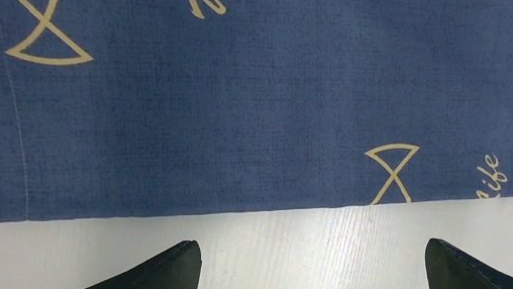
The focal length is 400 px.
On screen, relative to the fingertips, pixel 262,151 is higher.
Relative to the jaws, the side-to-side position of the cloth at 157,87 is 11.1 centimeters left.
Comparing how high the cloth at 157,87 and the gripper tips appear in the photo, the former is higher.
